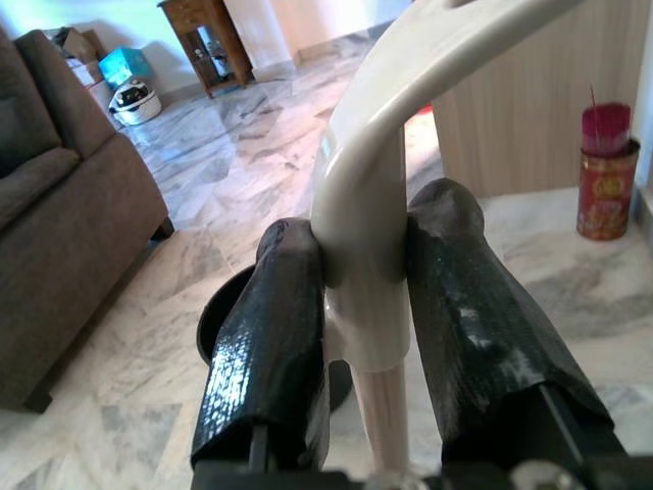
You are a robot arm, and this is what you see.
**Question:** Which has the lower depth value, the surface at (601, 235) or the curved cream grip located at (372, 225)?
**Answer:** curved cream grip located at (372, 225)

